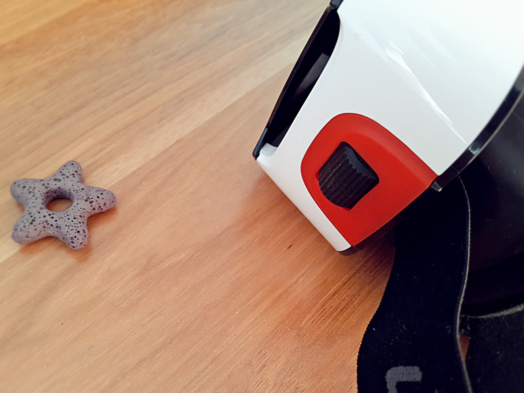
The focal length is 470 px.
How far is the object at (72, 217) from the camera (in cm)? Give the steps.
Endpoints: (12, 197), (115, 197)
True size ≈ 4.4 cm
Apparent size = 115 - 12 = 103 px
Depth = focal length × true size / apparent size = 470 × 4.4 / 103 = 20.1 cm
